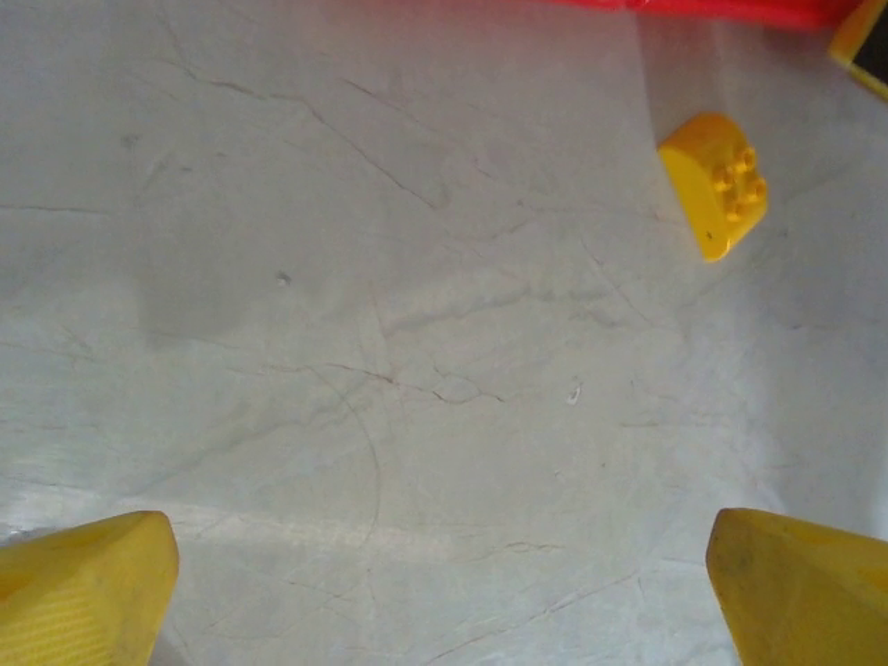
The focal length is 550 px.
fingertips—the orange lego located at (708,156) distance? about 22.2 cm
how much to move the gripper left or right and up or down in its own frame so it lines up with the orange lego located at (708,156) right by 12.1 cm / up by 3.8 cm
